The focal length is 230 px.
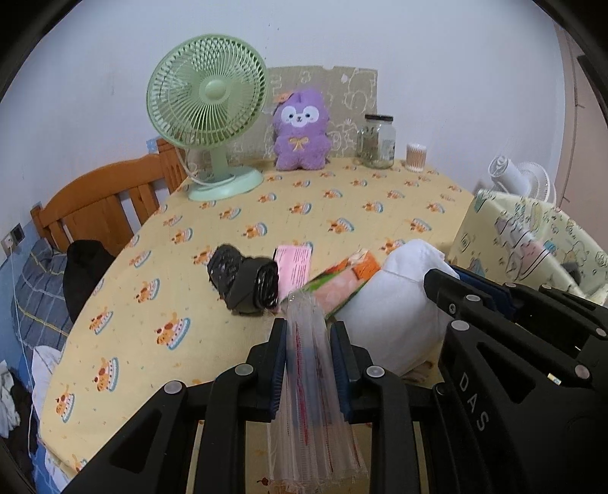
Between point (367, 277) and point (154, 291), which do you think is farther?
point (154, 291)

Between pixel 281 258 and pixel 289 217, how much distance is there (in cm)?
11.0

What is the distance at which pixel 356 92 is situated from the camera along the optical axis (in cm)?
50.3

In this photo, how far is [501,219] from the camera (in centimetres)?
14.1

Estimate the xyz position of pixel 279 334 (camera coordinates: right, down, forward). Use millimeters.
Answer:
(-12, 31, 102)

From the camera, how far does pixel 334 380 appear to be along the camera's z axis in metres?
0.09

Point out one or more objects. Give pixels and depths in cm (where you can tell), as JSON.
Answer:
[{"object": "purple plush toy", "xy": [300, 131], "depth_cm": 47.9}, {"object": "green desk fan", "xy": [207, 95], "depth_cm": 26.7}, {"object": "glass jar", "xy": [376, 141]}, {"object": "clear plastic sleeve", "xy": [312, 399]}]

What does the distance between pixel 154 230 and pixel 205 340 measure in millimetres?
275

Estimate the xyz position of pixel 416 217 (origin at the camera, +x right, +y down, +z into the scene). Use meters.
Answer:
(0.171, -0.075, 0.331)

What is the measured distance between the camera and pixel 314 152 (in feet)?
1.66

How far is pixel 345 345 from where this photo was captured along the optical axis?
9.2 centimetres

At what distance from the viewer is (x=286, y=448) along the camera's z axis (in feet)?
0.24

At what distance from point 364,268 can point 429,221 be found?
0.23 m

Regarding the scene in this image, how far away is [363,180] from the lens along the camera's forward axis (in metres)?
0.46

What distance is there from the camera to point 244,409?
6.2 cm

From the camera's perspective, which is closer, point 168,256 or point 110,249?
point 168,256

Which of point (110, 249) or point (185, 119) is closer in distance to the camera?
point (185, 119)

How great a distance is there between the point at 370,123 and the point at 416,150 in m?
0.14
